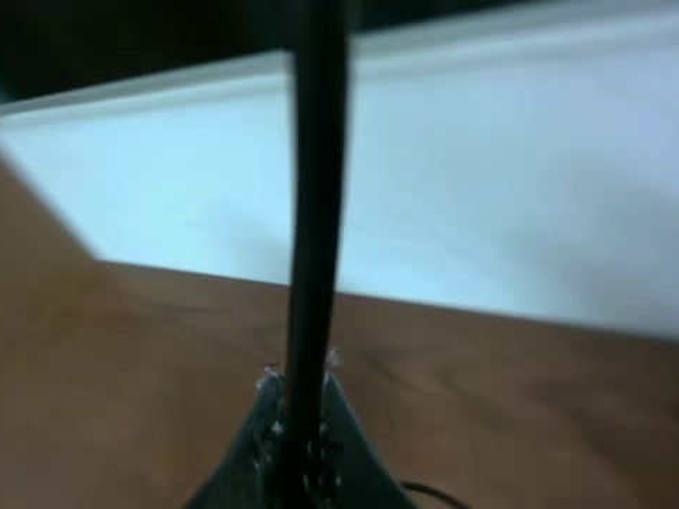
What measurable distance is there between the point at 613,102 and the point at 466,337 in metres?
0.34

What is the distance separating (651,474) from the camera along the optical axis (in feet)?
1.56

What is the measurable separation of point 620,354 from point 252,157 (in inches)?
19.51

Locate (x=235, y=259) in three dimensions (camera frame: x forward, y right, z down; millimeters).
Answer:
(785, -182, 8)

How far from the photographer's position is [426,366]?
2.017 feet

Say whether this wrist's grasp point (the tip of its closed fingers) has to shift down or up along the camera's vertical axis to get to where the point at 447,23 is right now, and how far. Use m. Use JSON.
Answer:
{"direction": "up", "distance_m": 0.239}

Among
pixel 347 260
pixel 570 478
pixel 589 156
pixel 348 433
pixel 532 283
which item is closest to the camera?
pixel 348 433

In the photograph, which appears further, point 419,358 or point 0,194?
point 0,194

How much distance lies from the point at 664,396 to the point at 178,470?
0.58 meters

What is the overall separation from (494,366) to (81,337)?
0.74m

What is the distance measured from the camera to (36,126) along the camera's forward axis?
70.2 cm

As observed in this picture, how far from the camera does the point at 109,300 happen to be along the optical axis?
89.8 cm

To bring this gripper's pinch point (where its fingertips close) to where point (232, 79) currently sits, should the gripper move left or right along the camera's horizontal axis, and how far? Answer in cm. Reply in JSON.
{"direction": "left", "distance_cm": 11.0}

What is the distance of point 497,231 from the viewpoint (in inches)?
20.79

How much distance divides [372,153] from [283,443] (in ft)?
1.52

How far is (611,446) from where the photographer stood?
49.8 centimetres

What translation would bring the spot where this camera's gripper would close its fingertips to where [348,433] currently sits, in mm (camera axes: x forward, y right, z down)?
(-26, 11, -8)

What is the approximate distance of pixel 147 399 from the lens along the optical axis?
701 mm

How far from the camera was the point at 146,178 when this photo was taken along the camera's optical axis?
0.70 m

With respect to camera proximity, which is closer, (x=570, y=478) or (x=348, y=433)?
(x=348, y=433)

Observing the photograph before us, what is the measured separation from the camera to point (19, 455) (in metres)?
0.69

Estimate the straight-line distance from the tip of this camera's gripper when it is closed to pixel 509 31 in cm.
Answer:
38.4

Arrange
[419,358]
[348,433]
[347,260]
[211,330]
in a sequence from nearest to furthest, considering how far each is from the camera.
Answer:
[348,433], [419,358], [347,260], [211,330]

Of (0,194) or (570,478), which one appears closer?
(570,478)

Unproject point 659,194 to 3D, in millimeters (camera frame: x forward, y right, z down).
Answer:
(432, 281, -53)

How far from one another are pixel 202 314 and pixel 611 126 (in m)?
0.65

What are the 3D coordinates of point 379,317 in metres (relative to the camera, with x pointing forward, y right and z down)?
(0.689, 0.057, 0.093)
